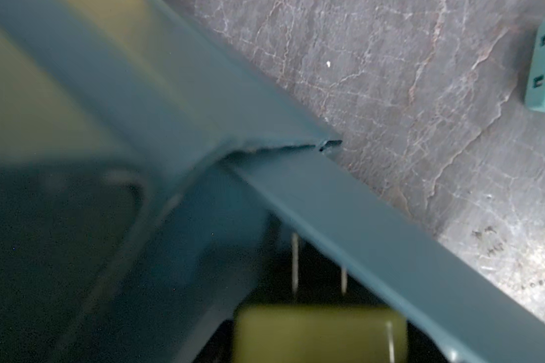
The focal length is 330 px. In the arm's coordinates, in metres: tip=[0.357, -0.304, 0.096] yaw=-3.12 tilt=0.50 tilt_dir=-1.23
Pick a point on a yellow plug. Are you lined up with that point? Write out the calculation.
Yellow plug: at (318, 354)
Spot straight below the gripper: (318, 333)
Gap right in the image ≈ 0.003 m
Gap up in the image ≈ 0.006 m, after correcting for the viewing angle (in raw pixels, the point is below the landing spot)
Image right, in the arm's axes = (cos(yaw), sin(yaw)) = (cos(-3.12), sin(-3.12)) = (-1.000, -0.022)
Image up, in the arm's axes = (-sin(yaw), cos(yaw)) = (0.022, -1.000)
Move = gap right × image right + gap up × image up = 0.003 × (-1.000, -0.022) + 0.006 × (0.022, -1.000) = (-0.003, -0.006) m
New position = tip + move = (0.357, -0.304) + (-0.003, -0.006) = (0.354, -0.310) m
Length of the move = √((-0.003)² + (-0.006)²) = 0.007 m
Lined up (within 0.02 m)? 0.007 < 0.02, so yes
